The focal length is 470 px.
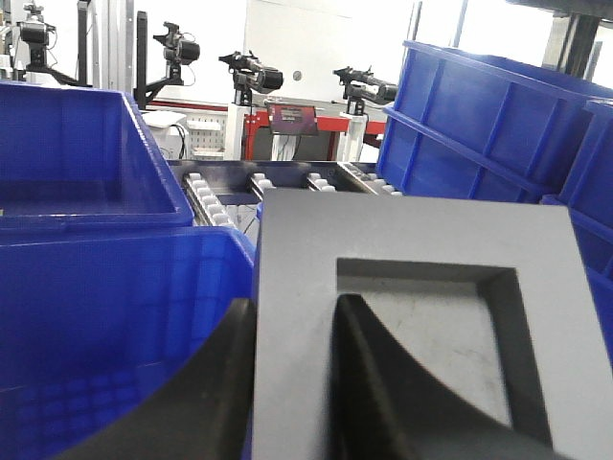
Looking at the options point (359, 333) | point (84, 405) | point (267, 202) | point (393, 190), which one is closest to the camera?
point (359, 333)

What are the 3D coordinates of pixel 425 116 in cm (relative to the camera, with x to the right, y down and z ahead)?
(29.0, -20.4, 104.5)

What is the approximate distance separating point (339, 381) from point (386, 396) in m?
0.039

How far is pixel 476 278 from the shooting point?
0.137m

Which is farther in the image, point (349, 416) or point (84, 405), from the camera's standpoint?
point (84, 405)

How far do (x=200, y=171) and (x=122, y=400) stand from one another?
61.5cm

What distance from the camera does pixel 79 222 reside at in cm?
42.4

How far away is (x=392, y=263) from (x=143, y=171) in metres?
0.565

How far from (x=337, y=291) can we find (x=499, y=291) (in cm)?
4.6

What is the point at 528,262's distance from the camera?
13.2 cm

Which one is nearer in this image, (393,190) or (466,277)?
(466,277)

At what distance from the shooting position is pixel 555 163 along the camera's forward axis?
766 mm

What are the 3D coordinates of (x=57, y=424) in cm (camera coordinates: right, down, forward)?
(-21.0, 19.1, 42.5)

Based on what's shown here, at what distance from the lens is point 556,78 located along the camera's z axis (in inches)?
37.39

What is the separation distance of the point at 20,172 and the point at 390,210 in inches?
33.58

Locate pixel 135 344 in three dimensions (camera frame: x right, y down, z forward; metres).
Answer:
(-0.162, 0.139, 0.487)

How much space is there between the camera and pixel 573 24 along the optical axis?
1.140m

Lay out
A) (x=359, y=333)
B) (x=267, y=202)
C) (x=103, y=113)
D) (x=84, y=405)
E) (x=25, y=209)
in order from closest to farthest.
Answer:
(x=359, y=333), (x=267, y=202), (x=84, y=405), (x=25, y=209), (x=103, y=113)

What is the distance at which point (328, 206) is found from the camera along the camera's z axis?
13.3 cm

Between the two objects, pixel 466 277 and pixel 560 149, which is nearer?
pixel 466 277

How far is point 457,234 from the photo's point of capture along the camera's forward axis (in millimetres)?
133

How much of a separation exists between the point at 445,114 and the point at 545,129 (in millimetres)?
252

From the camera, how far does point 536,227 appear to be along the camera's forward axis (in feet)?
0.450
